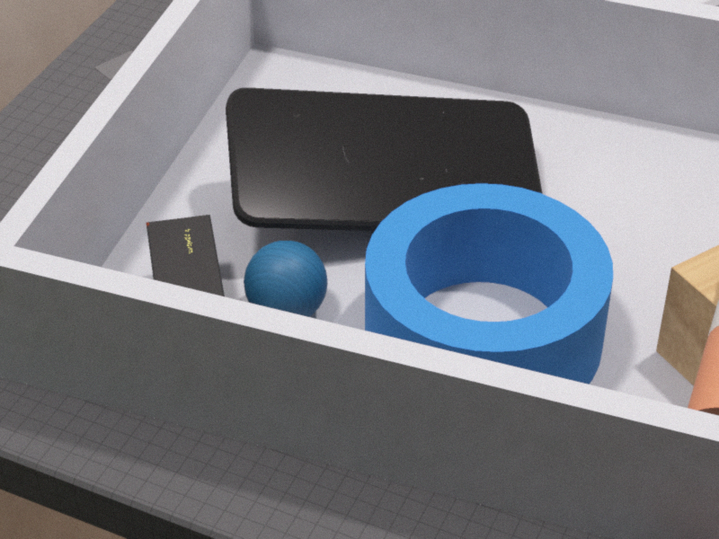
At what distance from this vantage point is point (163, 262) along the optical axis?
718mm

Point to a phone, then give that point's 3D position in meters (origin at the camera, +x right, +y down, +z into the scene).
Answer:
[365,154], at (0.003, -0.058, 0.773)

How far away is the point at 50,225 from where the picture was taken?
702 millimetres

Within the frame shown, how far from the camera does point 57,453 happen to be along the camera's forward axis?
2.242ft

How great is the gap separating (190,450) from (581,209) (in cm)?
24.9

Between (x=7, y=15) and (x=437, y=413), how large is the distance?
1.723 feet

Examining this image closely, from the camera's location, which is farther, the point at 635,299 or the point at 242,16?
the point at 242,16

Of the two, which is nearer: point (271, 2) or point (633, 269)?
point (633, 269)

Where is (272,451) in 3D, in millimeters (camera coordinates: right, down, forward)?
(-39, 81, 684)

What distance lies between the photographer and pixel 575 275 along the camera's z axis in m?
0.69

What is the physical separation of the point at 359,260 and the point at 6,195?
0.20 meters

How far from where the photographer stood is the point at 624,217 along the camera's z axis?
2.604 feet

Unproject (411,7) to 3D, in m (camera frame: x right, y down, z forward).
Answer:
(0.029, -0.146, 0.857)

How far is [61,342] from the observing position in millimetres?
684

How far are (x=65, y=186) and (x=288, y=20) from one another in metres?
0.23

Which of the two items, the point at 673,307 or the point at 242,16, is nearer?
the point at 673,307

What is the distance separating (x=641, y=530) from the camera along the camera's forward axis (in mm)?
638

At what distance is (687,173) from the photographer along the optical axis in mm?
820
